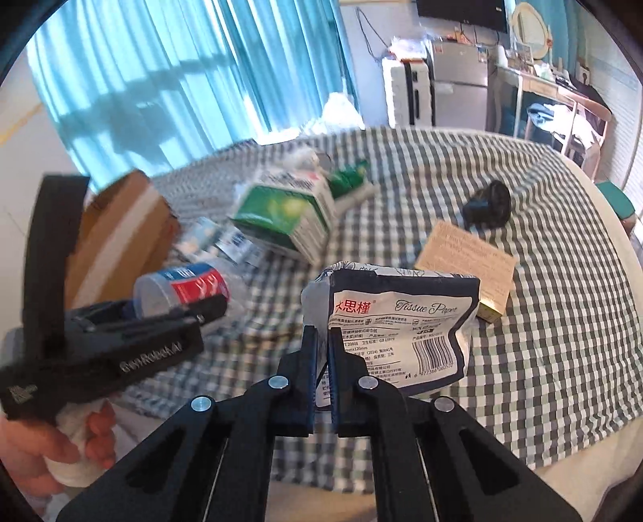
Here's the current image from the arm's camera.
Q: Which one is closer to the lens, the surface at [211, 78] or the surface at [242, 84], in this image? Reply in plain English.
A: Should be the surface at [211, 78].
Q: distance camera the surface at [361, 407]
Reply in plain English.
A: I'd estimate 68 millimetres.
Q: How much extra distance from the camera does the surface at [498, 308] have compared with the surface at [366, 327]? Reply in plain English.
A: About 59 millimetres further away.
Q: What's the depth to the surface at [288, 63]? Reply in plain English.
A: It's about 1473 millimetres away.
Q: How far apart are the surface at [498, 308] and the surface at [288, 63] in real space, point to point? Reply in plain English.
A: Somewhere around 2170 millimetres.
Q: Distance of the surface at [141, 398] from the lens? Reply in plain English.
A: 222 millimetres or so.
